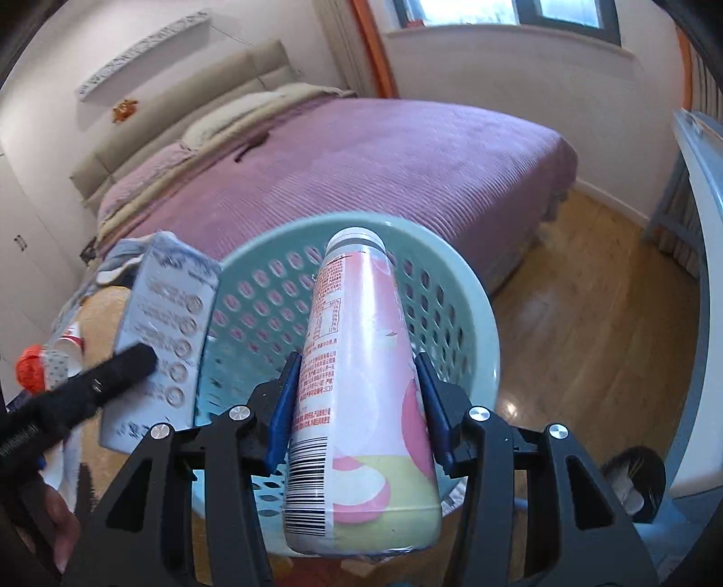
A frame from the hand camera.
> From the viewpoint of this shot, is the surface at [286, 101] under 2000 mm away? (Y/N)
Y
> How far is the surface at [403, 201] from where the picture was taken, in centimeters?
52.5 cm
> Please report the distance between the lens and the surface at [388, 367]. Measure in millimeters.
99 mm
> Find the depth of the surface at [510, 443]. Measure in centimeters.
6.2 cm
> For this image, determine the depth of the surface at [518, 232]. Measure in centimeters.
66.5 cm
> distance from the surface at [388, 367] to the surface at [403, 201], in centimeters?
48.0 cm
